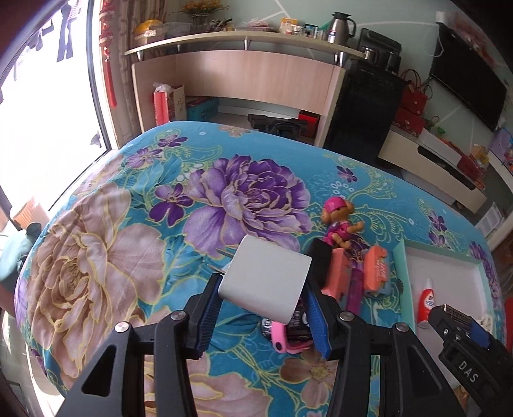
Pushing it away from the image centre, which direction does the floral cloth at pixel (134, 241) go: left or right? left
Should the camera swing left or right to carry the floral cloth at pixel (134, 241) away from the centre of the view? right
